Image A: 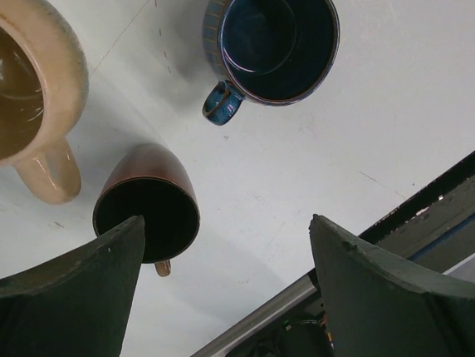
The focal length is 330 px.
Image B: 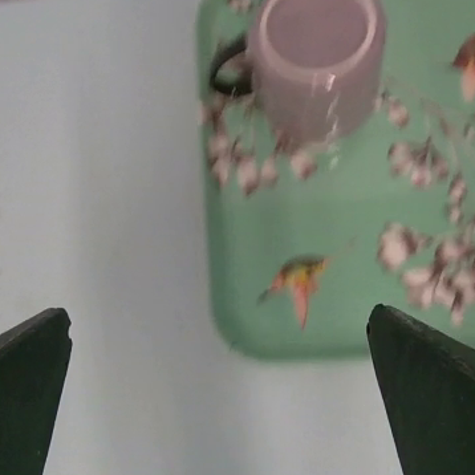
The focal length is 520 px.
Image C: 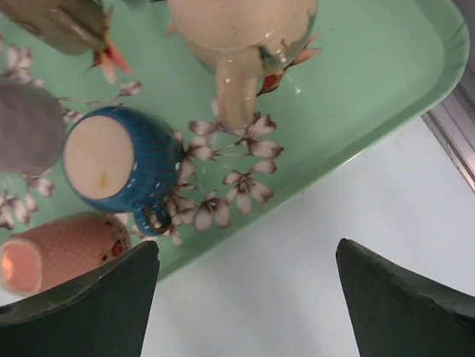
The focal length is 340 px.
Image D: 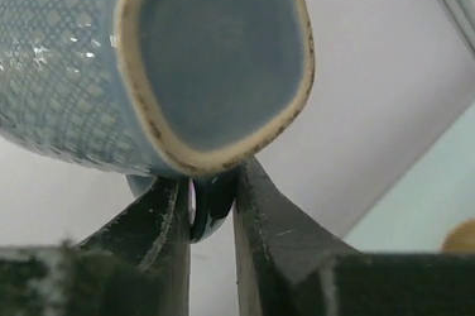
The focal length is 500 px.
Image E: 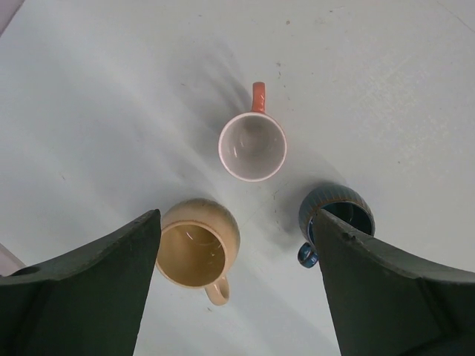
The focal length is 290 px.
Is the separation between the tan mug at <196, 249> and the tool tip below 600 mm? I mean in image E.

yes

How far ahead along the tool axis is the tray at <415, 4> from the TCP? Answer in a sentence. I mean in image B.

Along where the gripper points, the separation between its tips and the tray at <415, 4> is 318 mm.

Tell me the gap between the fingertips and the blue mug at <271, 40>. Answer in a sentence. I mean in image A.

From the fingertips, the distance to the blue mug at <271, 40> comes to 162 mm.

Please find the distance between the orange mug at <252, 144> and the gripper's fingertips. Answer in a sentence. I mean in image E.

The distance from the fingertips to the orange mug at <252, 144> is 229 mm.

